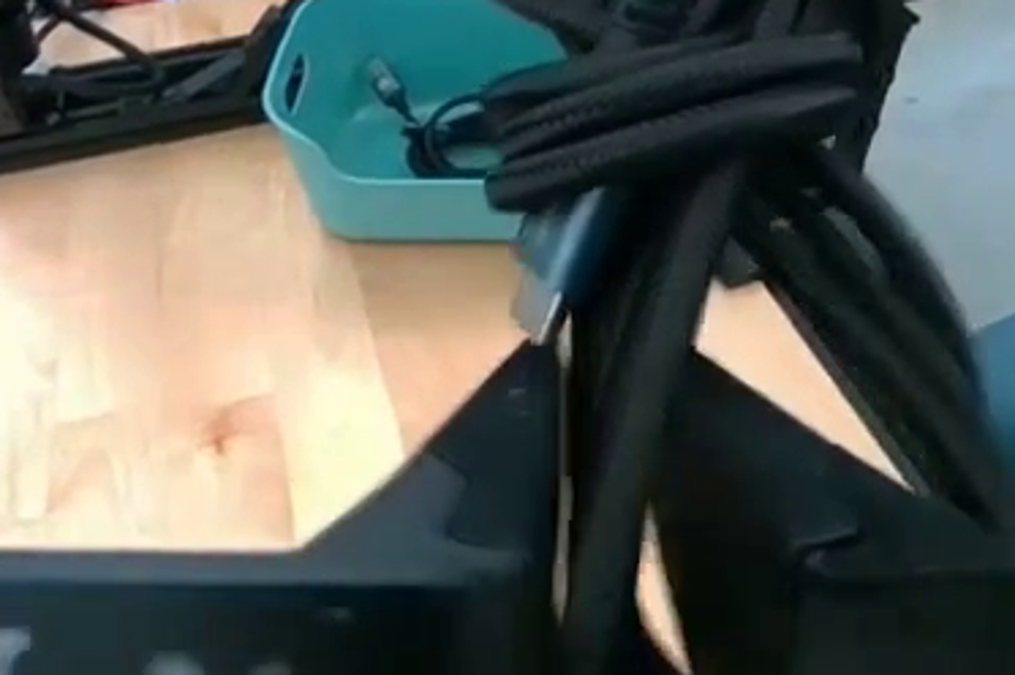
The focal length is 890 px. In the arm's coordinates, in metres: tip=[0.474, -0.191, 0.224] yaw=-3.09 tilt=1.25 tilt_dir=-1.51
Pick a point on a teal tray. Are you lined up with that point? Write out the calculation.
Teal tray: pixel (295, 74)
Spot straight below the gripper: (597, 388)
Gap right in the image ≈ -0.127 m
Gap up in the image ≈ 0.330 m
Image right, in the arm's axes = (cos(yaw), sin(yaw)) = (cos(-3.09), sin(-3.09)) = (-0.999, -0.052)
Image up, in the arm's axes = (-sin(yaw), cos(yaw)) = (0.052, -0.999)
Move = gap right · image right + gap up · image up = -0.127 · (-0.999, -0.052) + 0.330 · (0.052, -0.999) = (0.144, -0.323) m
Goal = tip + move = (0.474, -0.191) + (0.144, -0.323) = (0.618, -0.514) m
Distance to move = √(0.144² + (-0.323)²) = 0.354 m
Lined up (within 0.02 m)? 0.354 ≥ 0.02, so no
